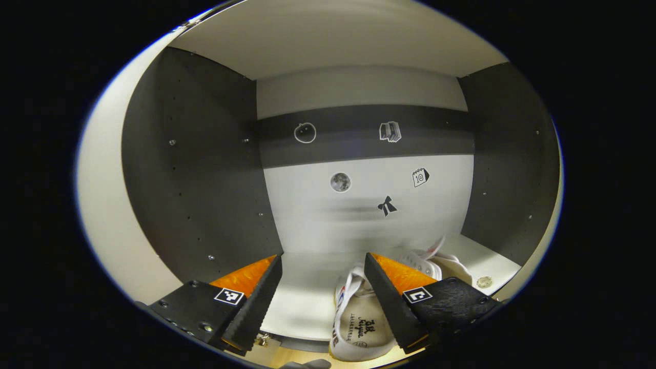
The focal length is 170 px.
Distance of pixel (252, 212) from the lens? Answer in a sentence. The distance from the camera to pixel (252, 212) is 27.9 centimetres.
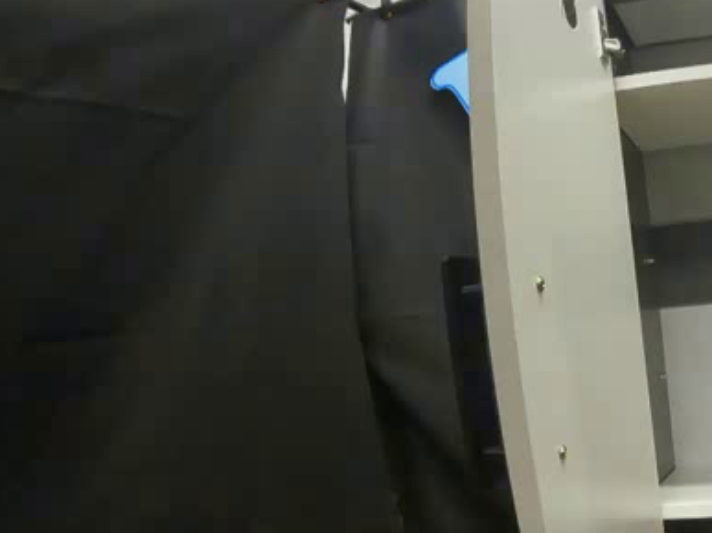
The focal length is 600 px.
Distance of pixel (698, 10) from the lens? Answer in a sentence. The distance from the camera to pixel (698, 10) is 56.0 centimetres.
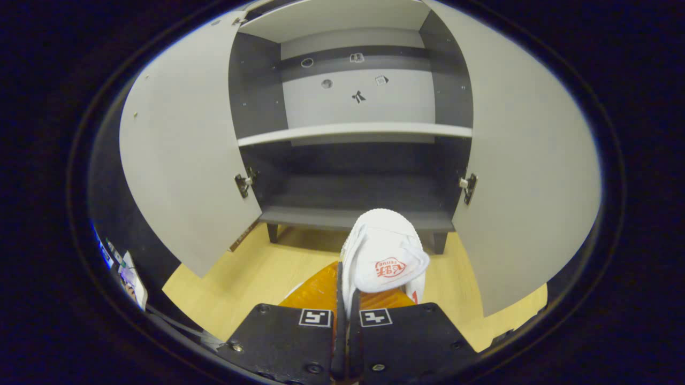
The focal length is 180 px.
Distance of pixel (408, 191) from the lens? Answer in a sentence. The distance from the camera to pixel (408, 191) is 43.4 centimetres.
